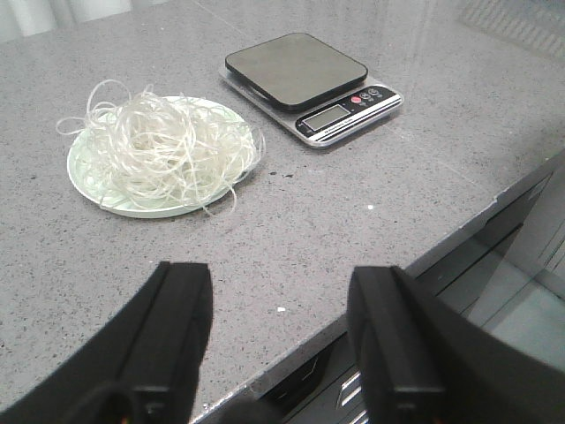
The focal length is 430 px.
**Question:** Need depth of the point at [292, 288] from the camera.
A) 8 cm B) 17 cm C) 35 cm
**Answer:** C) 35 cm

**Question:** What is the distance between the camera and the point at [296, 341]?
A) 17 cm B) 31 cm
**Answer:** B) 31 cm

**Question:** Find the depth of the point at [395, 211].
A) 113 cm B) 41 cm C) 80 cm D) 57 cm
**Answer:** B) 41 cm

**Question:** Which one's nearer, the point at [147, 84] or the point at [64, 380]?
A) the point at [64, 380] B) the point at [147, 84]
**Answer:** A) the point at [64, 380]

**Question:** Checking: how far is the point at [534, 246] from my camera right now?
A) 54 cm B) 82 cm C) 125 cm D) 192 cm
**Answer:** C) 125 cm

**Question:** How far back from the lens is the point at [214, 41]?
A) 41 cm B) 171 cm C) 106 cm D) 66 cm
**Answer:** D) 66 cm

